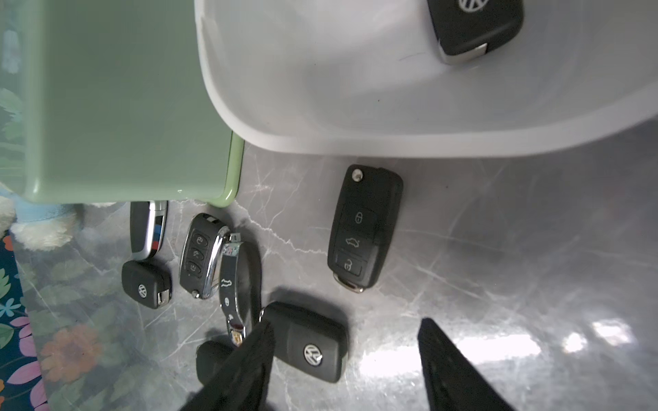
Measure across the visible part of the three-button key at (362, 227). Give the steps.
Real size ≈ 3.2 cm
Endpoints: (333, 221), (392, 235)
Size in the image = sqrt((392 - 333)^2 + (235 - 221)^2) = 61 px
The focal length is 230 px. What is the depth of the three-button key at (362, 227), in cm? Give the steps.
Distance = focal length * real size / size in the image = 230 * 3.2 / 61 = 12.1 cm
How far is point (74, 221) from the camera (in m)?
0.309
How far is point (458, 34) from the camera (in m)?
0.103
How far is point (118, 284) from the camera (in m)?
0.275
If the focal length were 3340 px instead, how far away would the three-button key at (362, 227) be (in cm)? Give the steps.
Distance = focal length * real size / size in the image = 3340 * 3.2 / 61 = 175.2 cm
